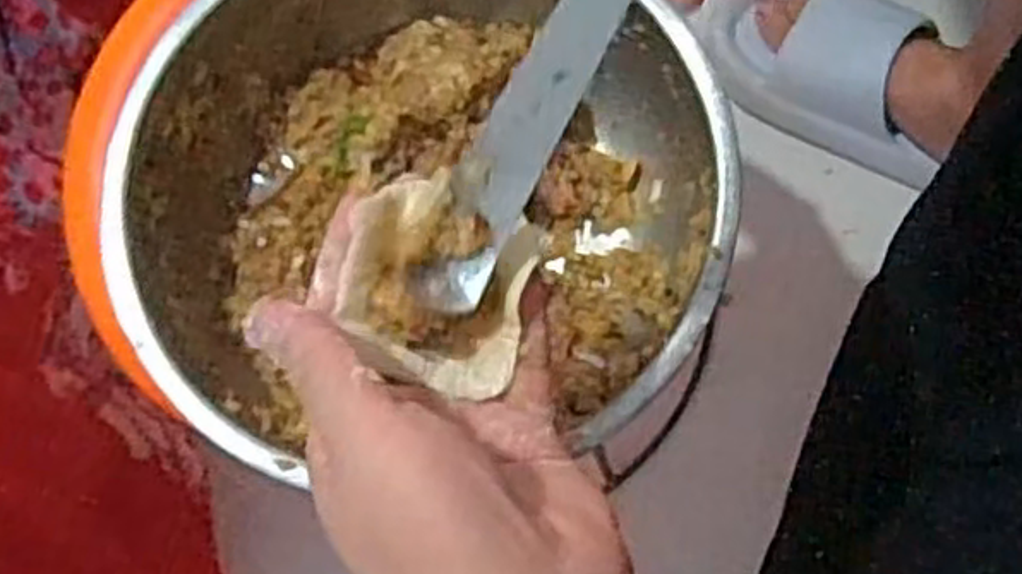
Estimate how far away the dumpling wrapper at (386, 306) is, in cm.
33.1
